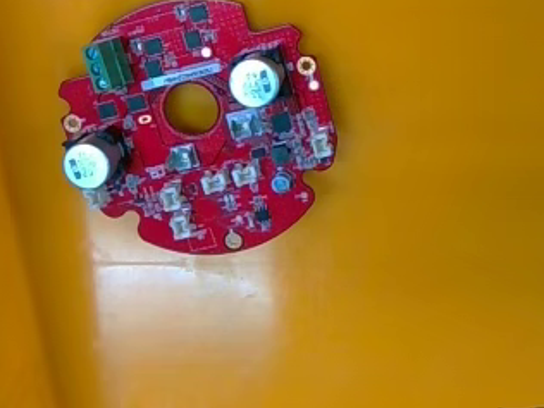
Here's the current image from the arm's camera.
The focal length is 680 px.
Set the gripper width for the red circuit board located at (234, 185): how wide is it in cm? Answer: 7.3
